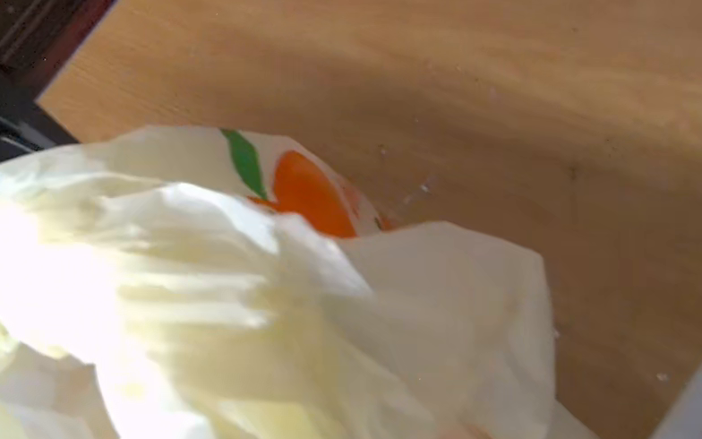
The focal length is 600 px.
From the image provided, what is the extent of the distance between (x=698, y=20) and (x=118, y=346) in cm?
42.9

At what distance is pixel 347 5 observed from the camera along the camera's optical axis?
529mm

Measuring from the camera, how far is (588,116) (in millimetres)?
411

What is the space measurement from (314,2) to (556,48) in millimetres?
208

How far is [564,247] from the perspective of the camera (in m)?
0.375

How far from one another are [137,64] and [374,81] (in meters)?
0.265

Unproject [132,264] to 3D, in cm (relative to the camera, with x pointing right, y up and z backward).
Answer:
(-3.8, -0.7, -9.9)

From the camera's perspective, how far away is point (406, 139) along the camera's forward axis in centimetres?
44.3

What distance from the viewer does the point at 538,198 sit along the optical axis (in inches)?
15.52

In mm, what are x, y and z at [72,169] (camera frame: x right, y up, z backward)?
(-58, 10, -115)

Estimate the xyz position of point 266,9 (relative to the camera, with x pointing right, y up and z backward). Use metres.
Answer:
(-0.082, 0.185, -0.562)

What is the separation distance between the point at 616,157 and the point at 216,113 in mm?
297

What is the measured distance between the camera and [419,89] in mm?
462

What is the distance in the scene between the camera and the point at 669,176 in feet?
1.246

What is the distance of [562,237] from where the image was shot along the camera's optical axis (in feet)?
1.240

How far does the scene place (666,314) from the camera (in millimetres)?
344
